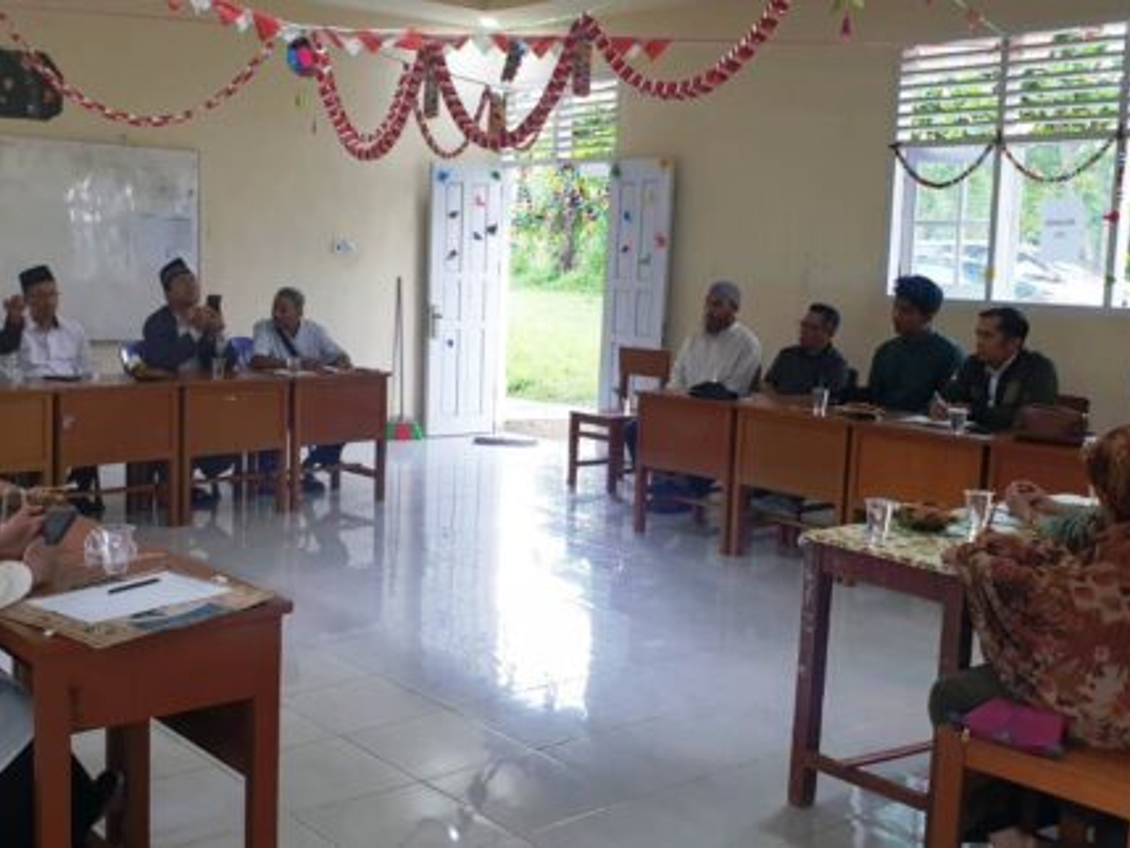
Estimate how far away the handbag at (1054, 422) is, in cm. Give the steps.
Opposite edges: (1015, 421), (1087, 428)
True size ≈ 27.6 cm
Size in the image = √((1087 − 1015)² + (428 − 421)²) = 72 px
Focal length ≈ 1330 px
Depth = focal length × true size ÷ size in the image = 1330 × 27.6 ÷ 72 = 509.8 cm
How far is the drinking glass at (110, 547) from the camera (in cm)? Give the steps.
Opposite edges: (82, 550), (136, 550)
True size ≈ 10.8 cm
Size in the image = 136 − 82 = 54 px
Depth = focal length × true size ÷ size in the image = 1330 × 10.8 ÷ 54 = 266.0 cm
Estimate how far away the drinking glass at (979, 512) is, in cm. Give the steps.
Opposite edges: (973, 489), (975, 539)
True size ≈ 11.9 cm
Size in the image = √((975 − 973)² + (539 − 489)²) = 50 px
Depth = focal length × true size ÷ size in the image = 1330 × 11.9 ÷ 50 = 316.5 cm
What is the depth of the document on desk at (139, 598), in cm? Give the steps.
Opposite edges: (26, 603), (227, 588)
True size ≈ 36.4 cm
Size in the image = √((227 − 26)² + (603 − 588)²) = 202 px
Depth = focal length × true size ÷ size in the image = 1330 × 36.4 ÷ 202 = 239.7 cm
